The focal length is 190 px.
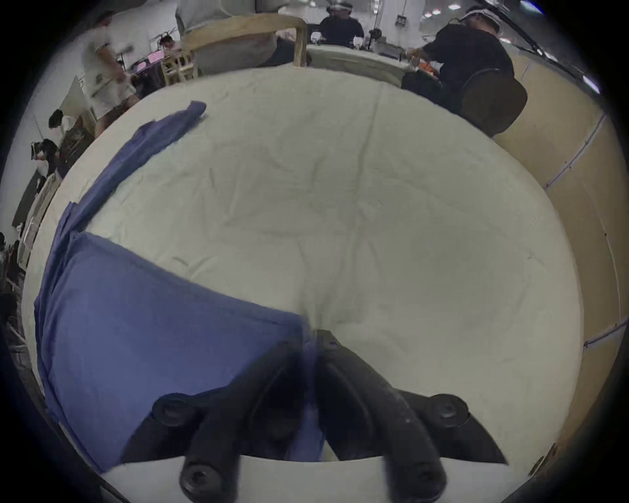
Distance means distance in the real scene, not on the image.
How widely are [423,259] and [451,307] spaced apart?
49 mm

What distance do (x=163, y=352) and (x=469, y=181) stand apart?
399 mm

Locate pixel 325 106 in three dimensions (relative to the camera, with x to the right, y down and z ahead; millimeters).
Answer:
(18, -238, 244)

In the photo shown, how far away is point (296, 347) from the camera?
0.292 feet

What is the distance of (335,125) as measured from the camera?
216 mm

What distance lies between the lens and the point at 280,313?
11.3 cm

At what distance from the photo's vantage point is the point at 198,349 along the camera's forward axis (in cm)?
10.5

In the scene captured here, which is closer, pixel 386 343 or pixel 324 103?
pixel 386 343

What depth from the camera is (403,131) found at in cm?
23.3

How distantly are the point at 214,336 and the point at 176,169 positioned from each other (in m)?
0.19

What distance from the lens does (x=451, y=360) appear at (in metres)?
0.11

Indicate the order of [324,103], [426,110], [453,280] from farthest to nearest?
[426,110] → [324,103] → [453,280]

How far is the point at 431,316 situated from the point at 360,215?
10.2cm

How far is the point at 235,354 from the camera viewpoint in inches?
3.80

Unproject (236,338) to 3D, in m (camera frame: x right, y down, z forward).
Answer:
(-0.048, 0.054, 0.101)

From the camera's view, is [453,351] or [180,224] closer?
[453,351]

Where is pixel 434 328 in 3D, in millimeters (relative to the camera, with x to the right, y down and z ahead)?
(93, 59, 117)

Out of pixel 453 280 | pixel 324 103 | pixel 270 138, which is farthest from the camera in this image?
pixel 324 103

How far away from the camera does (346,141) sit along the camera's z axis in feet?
0.66

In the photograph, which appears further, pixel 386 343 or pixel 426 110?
pixel 426 110

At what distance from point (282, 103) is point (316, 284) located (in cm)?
30.2

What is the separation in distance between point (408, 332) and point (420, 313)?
18 mm

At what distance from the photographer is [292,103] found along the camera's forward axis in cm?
24.4
